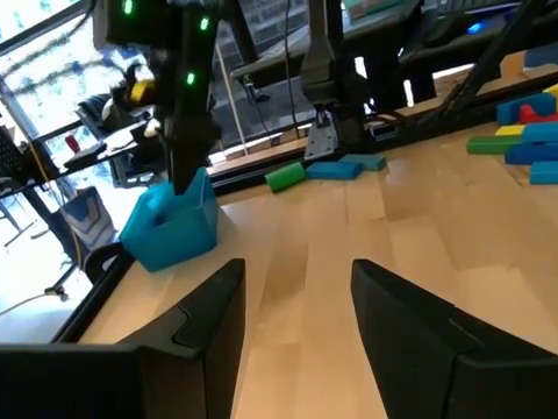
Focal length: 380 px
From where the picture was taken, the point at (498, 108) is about 532 mm away.
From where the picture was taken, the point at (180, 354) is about 55 mm away.
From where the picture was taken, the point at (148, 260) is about 513 mm away.
